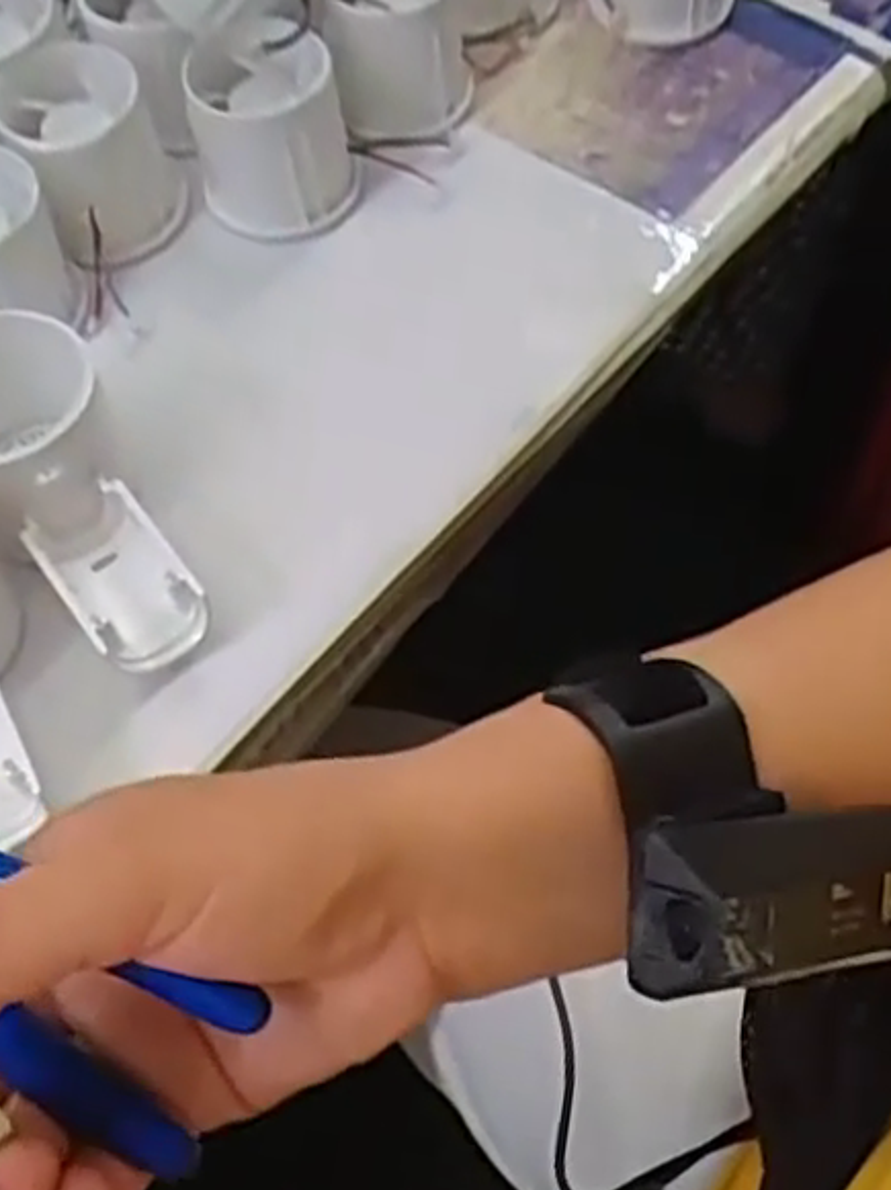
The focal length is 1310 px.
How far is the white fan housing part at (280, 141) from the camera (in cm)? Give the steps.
Edges: (246, 15), (300, 238)
Actual span ≈ 8.2 cm
Apparent span = √((300 - 246)² + (238 - 15)²) = 229 px
Depth = focal length · actual span / apparent span = 1310 · 8.2 / 229 = 46.9 cm
